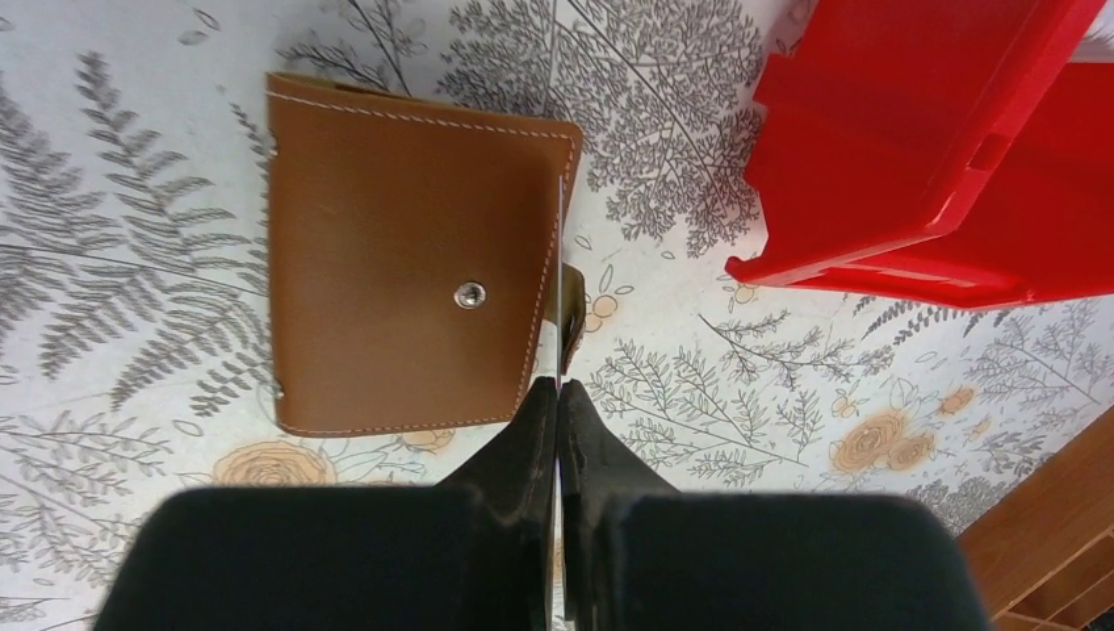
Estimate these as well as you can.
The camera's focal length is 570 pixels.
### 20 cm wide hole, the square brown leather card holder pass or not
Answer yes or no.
yes

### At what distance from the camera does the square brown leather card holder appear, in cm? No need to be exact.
In camera coordinates, the square brown leather card holder has a depth of 14 cm.

